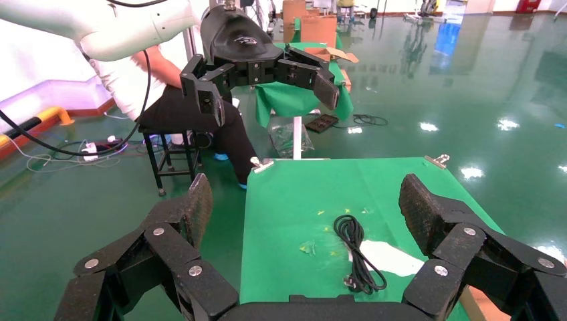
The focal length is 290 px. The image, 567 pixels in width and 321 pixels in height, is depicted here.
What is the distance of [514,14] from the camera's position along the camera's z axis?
5.986 metres

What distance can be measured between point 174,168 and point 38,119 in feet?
4.384

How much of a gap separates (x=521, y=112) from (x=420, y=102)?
2.847 feet

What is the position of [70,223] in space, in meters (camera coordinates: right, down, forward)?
(-1.226, 0.338, 1.647)

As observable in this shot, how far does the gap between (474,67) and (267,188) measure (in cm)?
395.9

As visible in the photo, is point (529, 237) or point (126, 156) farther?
point (126, 156)

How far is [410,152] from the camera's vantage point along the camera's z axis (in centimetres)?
215.0

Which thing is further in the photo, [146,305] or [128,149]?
[128,149]

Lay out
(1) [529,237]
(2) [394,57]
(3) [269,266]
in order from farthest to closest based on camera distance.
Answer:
1. (2) [394,57]
2. (1) [529,237]
3. (3) [269,266]

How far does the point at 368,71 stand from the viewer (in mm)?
3642

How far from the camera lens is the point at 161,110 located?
50.21 inches

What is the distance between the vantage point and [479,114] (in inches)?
103.66

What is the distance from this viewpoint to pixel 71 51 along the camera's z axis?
2.503 metres

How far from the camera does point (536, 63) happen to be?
12.232 ft

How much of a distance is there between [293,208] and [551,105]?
330.0 cm

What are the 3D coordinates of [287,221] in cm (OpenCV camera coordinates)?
(0.4, 13.9, 71.1)

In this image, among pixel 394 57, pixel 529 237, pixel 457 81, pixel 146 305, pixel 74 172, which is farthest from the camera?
pixel 394 57

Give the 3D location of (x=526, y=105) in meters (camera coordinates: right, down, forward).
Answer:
(2.317, -0.562, 2.773)

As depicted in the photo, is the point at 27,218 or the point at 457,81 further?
the point at 457,81

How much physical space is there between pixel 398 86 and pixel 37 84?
3.467 metres

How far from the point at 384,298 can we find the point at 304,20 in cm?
320.6

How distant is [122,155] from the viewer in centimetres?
223.0

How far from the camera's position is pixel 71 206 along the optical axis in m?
1.765
